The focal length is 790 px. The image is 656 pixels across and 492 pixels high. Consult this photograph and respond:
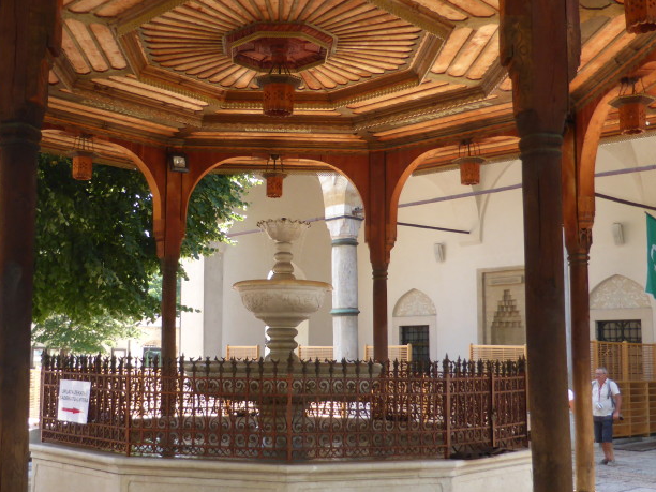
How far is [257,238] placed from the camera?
73.8ft

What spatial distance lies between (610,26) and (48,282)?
743cm

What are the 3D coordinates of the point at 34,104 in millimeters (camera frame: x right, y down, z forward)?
(-1331, -643, 3519)

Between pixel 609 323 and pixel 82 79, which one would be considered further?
pixel 609 323

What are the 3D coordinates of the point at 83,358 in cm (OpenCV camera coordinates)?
(-164, 75, 517)

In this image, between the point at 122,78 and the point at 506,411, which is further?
the point at 122,78

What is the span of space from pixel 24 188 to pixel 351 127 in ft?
17.4

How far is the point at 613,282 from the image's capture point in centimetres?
1843

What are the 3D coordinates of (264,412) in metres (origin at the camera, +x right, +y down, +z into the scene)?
(-0.39, 1.02, 4.82)

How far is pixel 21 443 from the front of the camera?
11.3 ft

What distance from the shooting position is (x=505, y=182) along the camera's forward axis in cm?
2054

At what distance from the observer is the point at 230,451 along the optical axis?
14.8ft

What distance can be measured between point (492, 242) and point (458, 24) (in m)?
14.9

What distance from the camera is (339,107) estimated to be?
7.98 metres

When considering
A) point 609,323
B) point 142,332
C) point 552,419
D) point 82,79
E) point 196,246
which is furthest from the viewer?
point 142,332

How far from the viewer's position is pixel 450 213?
2114cm

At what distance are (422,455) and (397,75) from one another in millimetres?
3781

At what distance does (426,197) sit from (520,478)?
16931mm

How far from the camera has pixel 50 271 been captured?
10.2 meters

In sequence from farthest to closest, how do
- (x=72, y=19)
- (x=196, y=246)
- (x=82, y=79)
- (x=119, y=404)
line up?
(x=196, y=246) → (x=82, y=79) → (x=72, y=19) → (x=119, y=404)

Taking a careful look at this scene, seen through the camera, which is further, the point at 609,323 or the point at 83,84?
the point at 609,323

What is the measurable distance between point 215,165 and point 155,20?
3.19 meters

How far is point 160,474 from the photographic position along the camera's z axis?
449cm
